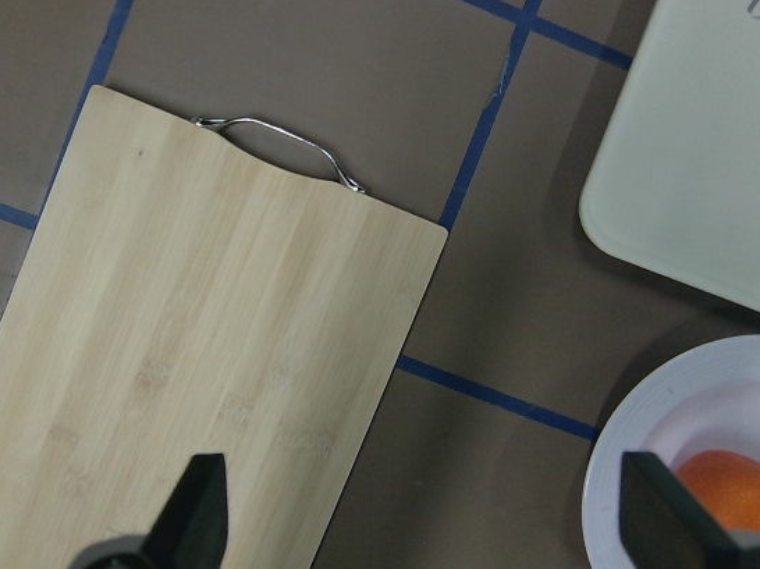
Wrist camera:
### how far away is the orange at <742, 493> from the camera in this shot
The depth is 38.0 cm.

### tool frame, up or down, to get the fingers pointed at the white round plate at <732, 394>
Move the gripper down.

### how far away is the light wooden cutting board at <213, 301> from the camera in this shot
The depth is 41.3 cm.

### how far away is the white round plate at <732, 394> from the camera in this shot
The depth is 42.1 cm.

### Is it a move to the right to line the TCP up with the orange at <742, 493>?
yep

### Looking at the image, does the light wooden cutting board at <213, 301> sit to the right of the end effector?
nope

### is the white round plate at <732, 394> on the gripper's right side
yep

